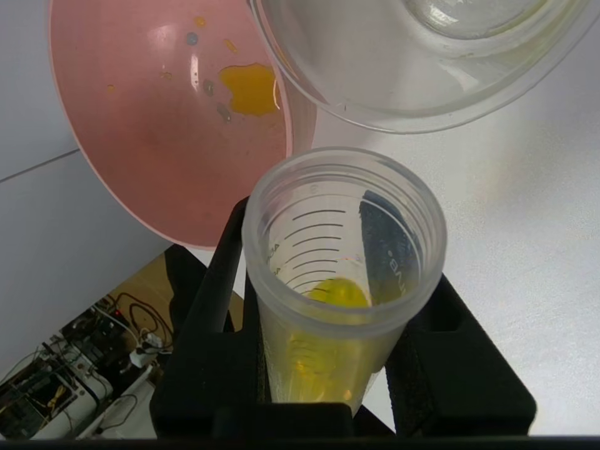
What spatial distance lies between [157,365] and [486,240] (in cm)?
238.7

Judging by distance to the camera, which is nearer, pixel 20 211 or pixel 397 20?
pixel 397 20

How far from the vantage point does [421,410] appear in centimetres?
7.2

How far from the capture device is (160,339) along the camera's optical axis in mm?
2256

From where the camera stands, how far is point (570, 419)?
0.25 m

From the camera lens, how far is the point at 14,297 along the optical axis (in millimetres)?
464

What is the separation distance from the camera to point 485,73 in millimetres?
183

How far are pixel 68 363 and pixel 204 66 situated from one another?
8.507 feet

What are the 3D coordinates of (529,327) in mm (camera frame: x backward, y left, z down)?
(-234, -130, 58)

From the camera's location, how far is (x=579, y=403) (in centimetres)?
24.2

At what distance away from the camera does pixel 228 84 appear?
23.9 centimetres

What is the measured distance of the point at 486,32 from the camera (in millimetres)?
174

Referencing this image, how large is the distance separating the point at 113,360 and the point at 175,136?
2516mm

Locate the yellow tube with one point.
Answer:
(338,281)

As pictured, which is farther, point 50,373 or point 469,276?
point 50,373

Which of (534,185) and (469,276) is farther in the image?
(469,276)

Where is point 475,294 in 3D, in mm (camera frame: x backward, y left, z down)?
(-241, -103, 40)

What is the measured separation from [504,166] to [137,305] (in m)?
2.29
